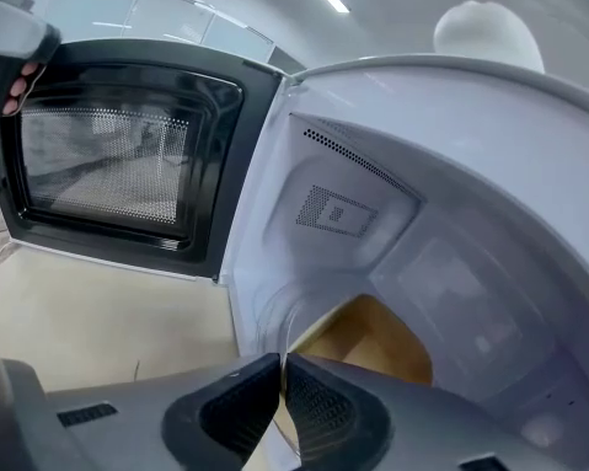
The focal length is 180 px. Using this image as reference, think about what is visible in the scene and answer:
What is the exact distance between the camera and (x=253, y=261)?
22.2cm

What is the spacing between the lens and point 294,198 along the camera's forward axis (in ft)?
0.690

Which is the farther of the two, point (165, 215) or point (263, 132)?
point (165, 215)

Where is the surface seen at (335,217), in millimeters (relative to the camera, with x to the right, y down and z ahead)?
(57, -26, 261)

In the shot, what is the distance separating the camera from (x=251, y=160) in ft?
0.552

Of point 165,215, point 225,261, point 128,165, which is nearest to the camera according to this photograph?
point 128,165

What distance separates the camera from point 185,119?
13.8 centimetres

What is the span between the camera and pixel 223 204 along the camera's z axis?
0.608ft

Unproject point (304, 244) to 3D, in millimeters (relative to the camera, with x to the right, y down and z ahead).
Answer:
(14, 12, 266)

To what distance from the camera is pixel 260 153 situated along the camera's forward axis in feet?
0.539

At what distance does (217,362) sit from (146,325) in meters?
0.089

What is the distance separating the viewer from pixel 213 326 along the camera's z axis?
0.637ft

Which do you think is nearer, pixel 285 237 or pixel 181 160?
pixel 181 160

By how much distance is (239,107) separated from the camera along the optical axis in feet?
0.460

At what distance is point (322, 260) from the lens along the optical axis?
29.4 centimetres

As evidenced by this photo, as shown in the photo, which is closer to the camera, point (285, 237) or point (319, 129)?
point (319, 129)

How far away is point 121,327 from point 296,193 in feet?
0.803

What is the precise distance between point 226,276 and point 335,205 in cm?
17.2

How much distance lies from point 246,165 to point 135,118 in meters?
0.114

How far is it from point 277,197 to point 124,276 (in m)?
0.221

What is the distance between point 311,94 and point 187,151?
0.390 ft

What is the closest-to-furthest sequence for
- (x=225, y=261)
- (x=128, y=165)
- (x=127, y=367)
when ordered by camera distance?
(x=127, y=367)
(x=128, y=165)
(x=225, y=261)

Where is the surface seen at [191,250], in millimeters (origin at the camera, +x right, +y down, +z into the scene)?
(-124, 15, 204)
